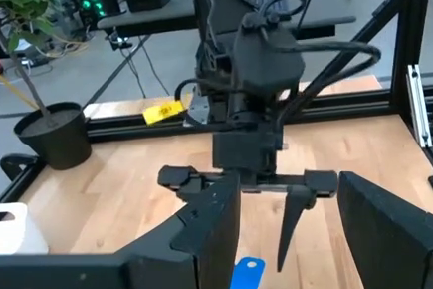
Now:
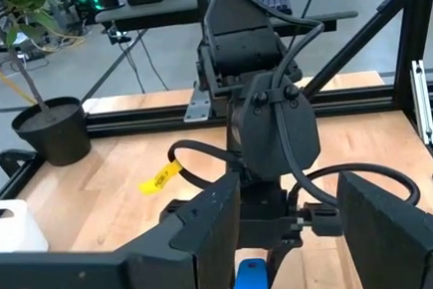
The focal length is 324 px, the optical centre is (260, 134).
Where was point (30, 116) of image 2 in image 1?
[32, 120]
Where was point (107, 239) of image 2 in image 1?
[106, 242]
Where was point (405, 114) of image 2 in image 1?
[402, 117]
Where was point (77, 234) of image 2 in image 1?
[77, 237]
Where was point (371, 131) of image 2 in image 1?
[368, 134]
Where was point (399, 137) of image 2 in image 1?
[396, 140]
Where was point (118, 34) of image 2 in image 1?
[120, 40]
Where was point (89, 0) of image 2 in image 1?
[92, 6]
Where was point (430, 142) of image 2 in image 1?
[426, 145]
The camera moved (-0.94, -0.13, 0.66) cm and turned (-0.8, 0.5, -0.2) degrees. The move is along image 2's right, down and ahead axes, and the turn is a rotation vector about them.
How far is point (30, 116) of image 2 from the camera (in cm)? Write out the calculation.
Same point in image 1: (32, 120)
Lens distortion: small
With the camera's turn undone = (32, 120) rotated by (0.8, -0.5, 0.2) degrees = (28, 115)
Disparity in x = 28 - 30 = -2 px, too small to triangulate
Depth ≈ 61.2 cm
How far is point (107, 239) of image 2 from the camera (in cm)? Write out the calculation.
Same point in image 1: (106, 242)
Lens distortion: small
With the camera's turn undone = (106, 242) rotated by (0.8, -0.5, 0.2) degrees = (103, 237)
Disparity in x = 103 - 107 = -4 px, too small to triangulate
Depth ≈ 47.4 cm
